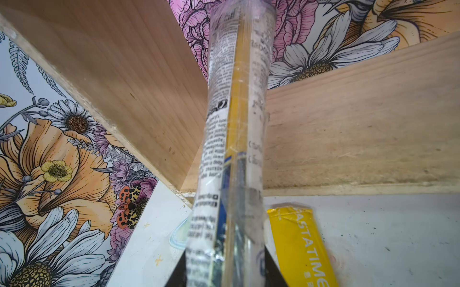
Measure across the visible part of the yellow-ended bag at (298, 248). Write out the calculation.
Real span ≈ 8.0 cm
Edge pixels: (277, 256), (322, 241)
Apparent span = √((322 - 277)² + (256 - 241)²) = 47 px
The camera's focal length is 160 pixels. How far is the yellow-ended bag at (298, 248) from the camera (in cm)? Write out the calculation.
Distance from the camera = focal length · real span / apparent span = 160 · 8.0 / 47 = 27.2 cm
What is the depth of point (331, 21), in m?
0.332
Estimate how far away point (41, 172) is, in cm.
40.7
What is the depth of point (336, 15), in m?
0.325
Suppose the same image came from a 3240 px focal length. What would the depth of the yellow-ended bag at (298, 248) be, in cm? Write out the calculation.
Distance from the camera = focal length · real span / apparent span = 3240 · 8.0 / 47 = 551.5 cm
